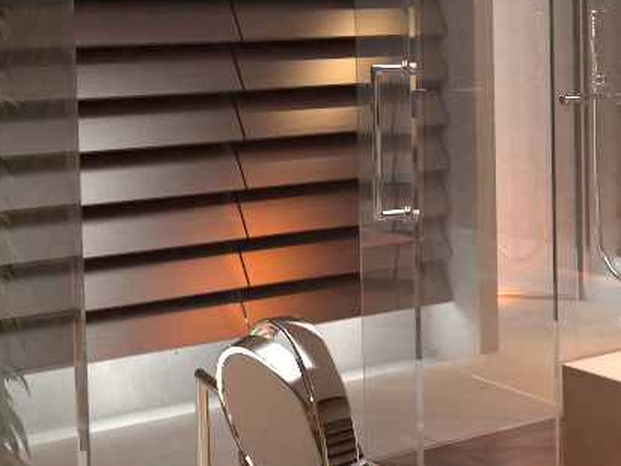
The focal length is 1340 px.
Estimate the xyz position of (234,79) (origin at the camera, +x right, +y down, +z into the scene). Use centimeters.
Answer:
(-29, -59, 507)

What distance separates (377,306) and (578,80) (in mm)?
935

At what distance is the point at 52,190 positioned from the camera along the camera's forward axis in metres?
2.17

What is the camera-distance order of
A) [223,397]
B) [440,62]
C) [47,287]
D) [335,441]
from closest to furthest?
[335,441], [223,397], [47,287], [440,62]

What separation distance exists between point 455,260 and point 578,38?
1.18m

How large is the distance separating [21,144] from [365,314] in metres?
2.18

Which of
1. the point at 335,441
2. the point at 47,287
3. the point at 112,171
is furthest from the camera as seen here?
the point at 112,171

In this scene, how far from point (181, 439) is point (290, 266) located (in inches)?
37.8

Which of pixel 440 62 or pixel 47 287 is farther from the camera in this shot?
pixel 440 62

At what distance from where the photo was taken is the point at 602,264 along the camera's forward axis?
356 centimetres

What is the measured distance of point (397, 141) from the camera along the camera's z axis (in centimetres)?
350

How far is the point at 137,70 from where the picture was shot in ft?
16.0

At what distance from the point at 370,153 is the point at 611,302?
0.83m

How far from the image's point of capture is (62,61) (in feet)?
7.05

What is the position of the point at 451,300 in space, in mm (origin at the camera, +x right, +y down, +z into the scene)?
(465, 221, 4435)

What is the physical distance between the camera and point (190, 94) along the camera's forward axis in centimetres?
497

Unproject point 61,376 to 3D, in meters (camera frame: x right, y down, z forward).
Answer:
(-0.41, 0.23, 2.22)

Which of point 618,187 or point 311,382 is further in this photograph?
point 618,187

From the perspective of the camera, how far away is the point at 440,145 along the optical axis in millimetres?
4337

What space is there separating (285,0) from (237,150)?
0.62 metres

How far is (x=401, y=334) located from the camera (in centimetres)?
357

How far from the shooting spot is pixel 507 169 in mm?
4497

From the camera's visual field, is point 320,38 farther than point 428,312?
Yes
